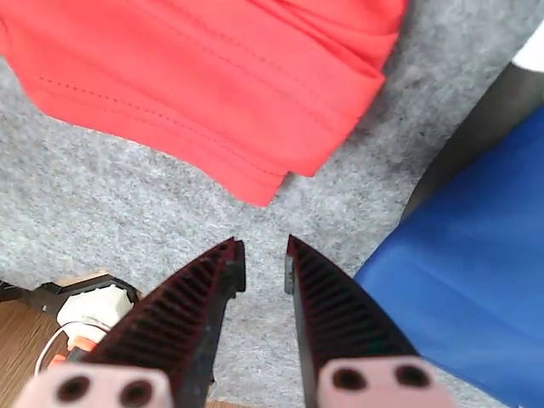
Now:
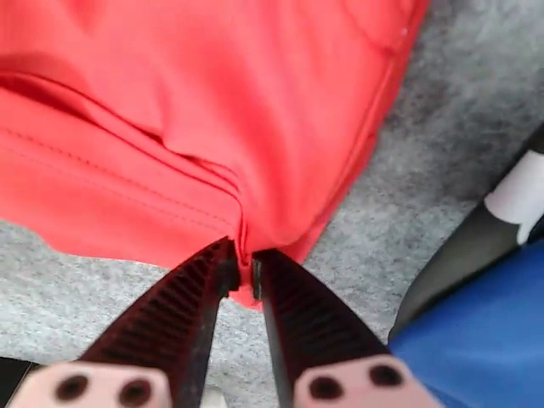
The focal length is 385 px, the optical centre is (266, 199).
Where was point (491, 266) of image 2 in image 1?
[516, 133]
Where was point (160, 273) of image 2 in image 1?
[150, 167]
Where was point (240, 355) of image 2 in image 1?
hidden
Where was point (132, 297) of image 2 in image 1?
[117, 200]
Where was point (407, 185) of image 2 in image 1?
[432, 47]
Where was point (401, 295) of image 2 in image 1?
[405, 205]
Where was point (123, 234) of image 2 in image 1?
[117, 98]
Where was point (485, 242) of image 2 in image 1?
[511, 107]
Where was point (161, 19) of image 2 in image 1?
out of view
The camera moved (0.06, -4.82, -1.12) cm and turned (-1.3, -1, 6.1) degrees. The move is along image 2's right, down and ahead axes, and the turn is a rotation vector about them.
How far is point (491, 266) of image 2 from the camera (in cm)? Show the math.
In image 1: (516, 133)
Lens distortion: small
Without the rotation = (516, 133) rotated by (1.3, 1, -6.1) degrees = (518, 96)
Parallax in y = 96 - 266 = -170 px
Pixels from centre = 96 - 199 = -103 px
Depth = (focal length * move down - pixels from centre * move ahead) / parallax = (385 * (-4.82) - (-103) * (-1.12)) / (-170) = (-1855.7 - 115.36) / (-170) = -1971.06 / (-170) = 11.6 cm
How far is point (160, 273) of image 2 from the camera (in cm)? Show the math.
In image 1: (150, 167)
Lens distortion: small
Without the rotation = (150, 167) rotated by (1.3, 1, -6.1) degrees = (154, 171)
Parallax in y = 171 - 273 = -102 px
Pixels from centre = 171 - 199 = -28 px
Depth = (focal length * move down - pixels from centre * move ahead) / parallax = (385 * (-4.82) - (-28) * (-1.12)) / (-102) = (-1855.7 - 31.36) / (-102) = -1887.06 / (-102) = 18.5 cm
